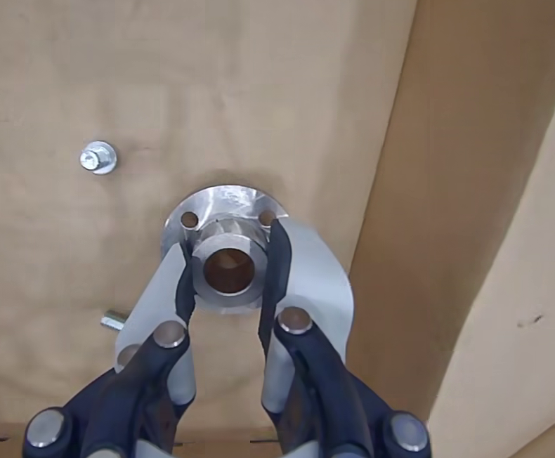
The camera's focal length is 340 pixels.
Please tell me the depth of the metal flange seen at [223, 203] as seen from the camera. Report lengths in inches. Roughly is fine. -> Around 5 in.
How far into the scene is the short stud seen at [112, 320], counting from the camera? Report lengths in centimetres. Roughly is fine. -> Around 14 cm.
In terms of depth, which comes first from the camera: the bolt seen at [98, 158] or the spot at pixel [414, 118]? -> The bolt seen at [98, 158].
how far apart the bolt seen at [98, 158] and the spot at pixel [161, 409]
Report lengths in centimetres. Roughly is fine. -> Around 9 cm.
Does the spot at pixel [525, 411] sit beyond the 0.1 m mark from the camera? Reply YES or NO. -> YES.
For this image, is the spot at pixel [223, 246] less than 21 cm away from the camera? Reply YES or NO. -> YES.
